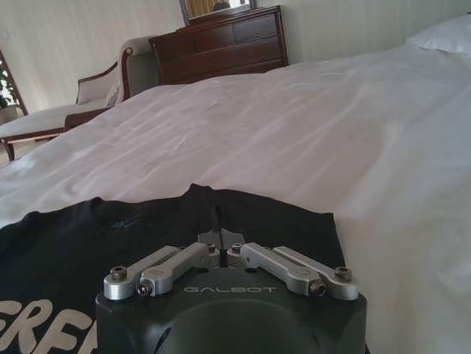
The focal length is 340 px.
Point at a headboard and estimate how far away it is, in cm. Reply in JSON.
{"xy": [243, 43], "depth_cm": 277.8}
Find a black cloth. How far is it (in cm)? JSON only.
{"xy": [36, 274], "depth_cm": 36.3}
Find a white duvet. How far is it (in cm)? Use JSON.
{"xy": [366, 138], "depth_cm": 51.4}
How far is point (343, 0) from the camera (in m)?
2.85
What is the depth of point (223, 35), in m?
2.79
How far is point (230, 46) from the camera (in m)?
2.81
